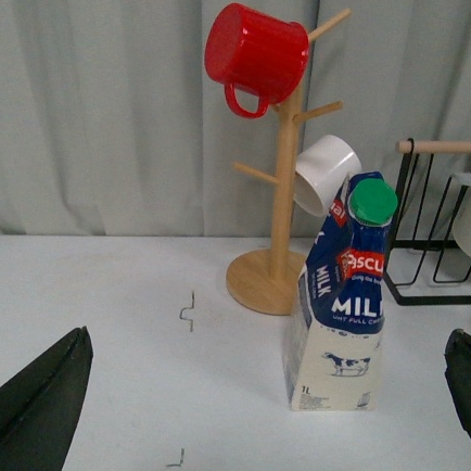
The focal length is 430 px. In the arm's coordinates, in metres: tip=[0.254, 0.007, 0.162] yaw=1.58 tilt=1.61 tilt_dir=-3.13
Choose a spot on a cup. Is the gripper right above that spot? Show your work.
Cup: at (256, 52)
Where the gripper would land: below the image
Gap right in the image ≈ 0.021 m
Gap up in the image ≈ 0.303 m
Image right, in the arm's axes = (cos(yaw), sin(yaw)) = (cos(1.58), sin(1.58)) = (-0.009, 1.000)
Image up, in the arm's axes = (-sin(yaw), cos(yaw)) = (-1.000, -0.009)
Move = gap right × image right + gap up × image up = 0.021 × (-0.009, 1.000) + 0.303 × (-1.000, -0.009) = (-0.303, 0.018) m
Goal = tip + move = (0.254, 0.007) + (-0.303, 0.018) = (-0.049, 0.025) m
Length of the move = √((-0.303)² + 0.018²) = 0.304 m
Lined up (within 0.02 m)? 0.304 ≥ 0.02, so no
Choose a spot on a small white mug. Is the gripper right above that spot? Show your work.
Small white mug: at (323, 164)
Where the gripper would land: below the image
Gap right in the image ≈ 0.103 m
Gap up in the image ≈ 0.365 m
Image right, in the arm's axes = (cos(yaw), sin(yaw)) = (cos(1.58), sin(1.58)) = (-0.009, 1.000)
Image up, in the arm's axes = (-sin(yaw), cos(yaw)) = (-1.000, -0.009)
Move = gap right × image right + gap up × image up = 0.103 × (-0.009, 1.000) + 0.365 × (-1.000, -0.009) = (-0.366, 0.100) m
Goal = tip + move = (0.254, 0.007) + (-0.366, 0.100) = (-0.112, 0.107) m
Length of the move = √((-0.366)² + 0.100²) = 0.379 m
Lined up (within 0.02 m)? 0.379 ≥ 0.02, so no
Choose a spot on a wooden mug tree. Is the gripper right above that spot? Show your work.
Wooden mug tree: at (261, 277)
Where the gripper would land: below the image
Gap right in the image ≈ 0.046 m
Gap up in the image ≈ 0.368 m
Image right, in the arm's axes = (cos(yaw), sin(yaw)) = (cos(1.58), sin(1.58)) = (-0.009, 1.000)
Image up, in the arm's axes = (-sin(yaw), cos(yaw)) = (-1.000, -0.009)
Move = gap right × image right + gap up × image up = 0.046 × (-0.009, 1.000) + 0.368 × (-1.000, -0.009) = (-0.368, 0.043) m
Goal = tip + move = (0.254, 0.007) + (-0.368, 0.043) = (-0.114, 0.050) m
Length of the move = √((-0.368)² + 0.043²) = 0.371 m
Lined up (within 0.02 m)? 0.371 ≥ 0.02, so no
